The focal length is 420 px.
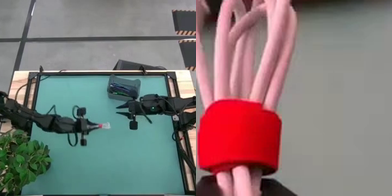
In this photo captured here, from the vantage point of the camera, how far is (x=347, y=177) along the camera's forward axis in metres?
0.382

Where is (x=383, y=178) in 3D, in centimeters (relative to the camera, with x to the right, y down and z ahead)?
(7.4, 7.0, 37.8)

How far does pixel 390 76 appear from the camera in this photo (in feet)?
1.655

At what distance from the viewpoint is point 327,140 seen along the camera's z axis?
0.425 metres

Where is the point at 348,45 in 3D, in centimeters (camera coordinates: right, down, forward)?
(6.7, -6.7, 56.9)

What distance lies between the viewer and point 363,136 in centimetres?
42.6

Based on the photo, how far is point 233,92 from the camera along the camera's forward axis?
0.109m

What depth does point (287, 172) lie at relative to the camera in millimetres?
395

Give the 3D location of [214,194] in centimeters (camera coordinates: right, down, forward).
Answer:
(-1.8, 2.2, 9.1)

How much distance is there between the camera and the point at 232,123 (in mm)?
94

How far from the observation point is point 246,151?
0.302ft

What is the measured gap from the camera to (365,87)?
0.492 meters
